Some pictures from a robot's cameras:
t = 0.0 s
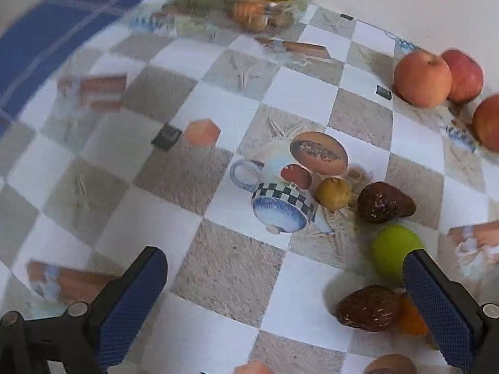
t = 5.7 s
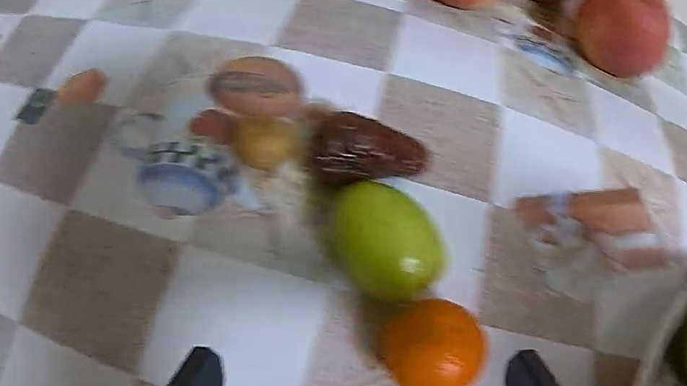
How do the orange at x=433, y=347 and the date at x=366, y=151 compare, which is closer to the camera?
orange
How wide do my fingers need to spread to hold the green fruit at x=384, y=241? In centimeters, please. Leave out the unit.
4.0
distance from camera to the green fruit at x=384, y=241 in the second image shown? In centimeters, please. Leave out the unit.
16.2
